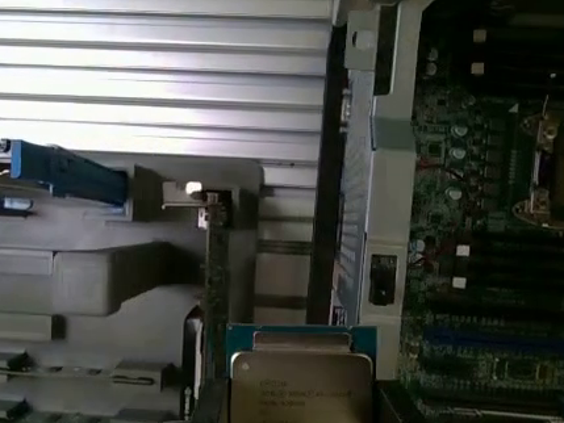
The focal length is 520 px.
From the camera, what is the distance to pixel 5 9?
379 mm

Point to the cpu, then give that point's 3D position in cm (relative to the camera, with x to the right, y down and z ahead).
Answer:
(299, 415), at (0.5, 5.5, 13.5)

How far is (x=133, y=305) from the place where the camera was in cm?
36.1

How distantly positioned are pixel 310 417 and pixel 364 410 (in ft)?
0.047

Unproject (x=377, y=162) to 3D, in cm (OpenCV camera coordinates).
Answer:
(3.6, -1.9, 20.1)

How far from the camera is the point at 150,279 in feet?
1.038

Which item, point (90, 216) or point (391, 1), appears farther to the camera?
point (90, 216)

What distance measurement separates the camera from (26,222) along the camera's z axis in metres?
0.366

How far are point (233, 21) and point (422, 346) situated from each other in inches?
10.33

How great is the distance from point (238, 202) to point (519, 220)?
18.7cm

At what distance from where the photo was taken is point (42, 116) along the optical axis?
378 mm

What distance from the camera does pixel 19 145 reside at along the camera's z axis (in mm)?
209

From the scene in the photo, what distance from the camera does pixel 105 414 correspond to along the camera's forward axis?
360mm

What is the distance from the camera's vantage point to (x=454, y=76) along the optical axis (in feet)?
1.161

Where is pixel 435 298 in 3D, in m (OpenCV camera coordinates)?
(0.104, 0.059, 0.350)

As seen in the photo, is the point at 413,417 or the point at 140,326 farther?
the point at 140,326

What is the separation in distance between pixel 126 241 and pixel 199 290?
0.063m

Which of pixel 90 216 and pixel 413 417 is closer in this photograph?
pixel 413 417
